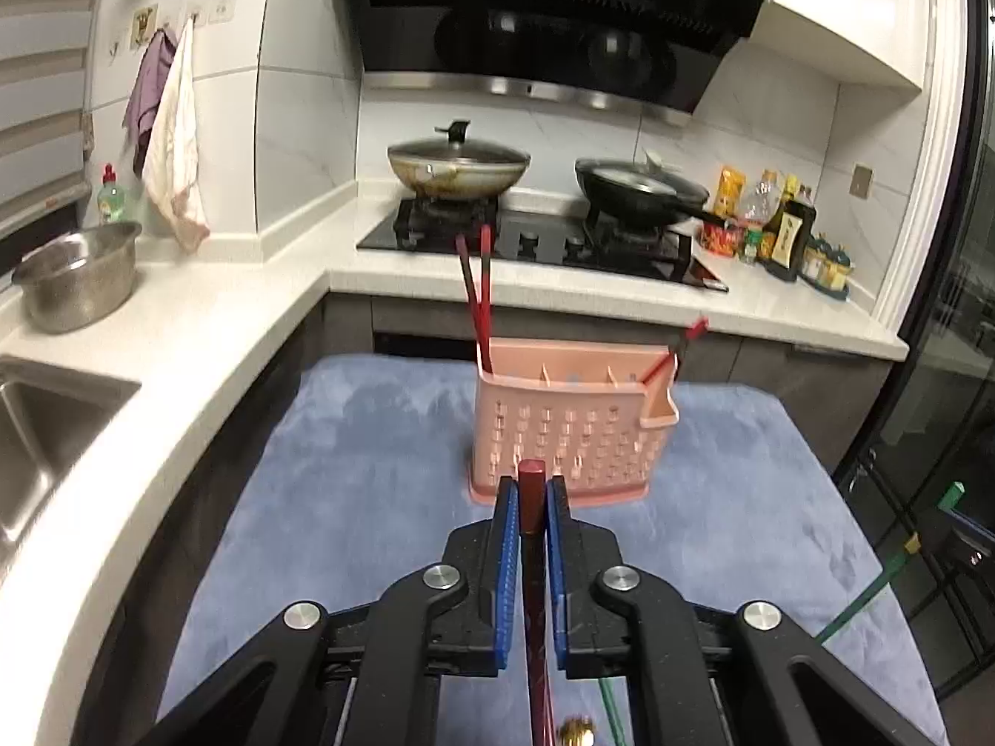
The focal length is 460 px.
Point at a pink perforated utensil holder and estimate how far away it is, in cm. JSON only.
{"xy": [569, 405], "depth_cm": 36.6}
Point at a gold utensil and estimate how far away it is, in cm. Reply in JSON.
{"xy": [577, 733], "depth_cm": 23.8}
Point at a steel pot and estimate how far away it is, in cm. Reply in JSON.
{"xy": [454, 167], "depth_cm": 81.2}
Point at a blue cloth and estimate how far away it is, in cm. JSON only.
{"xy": [355, 495], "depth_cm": 40.6}
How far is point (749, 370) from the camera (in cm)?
88.3
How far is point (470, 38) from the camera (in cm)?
87.7
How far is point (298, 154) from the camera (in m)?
0.773
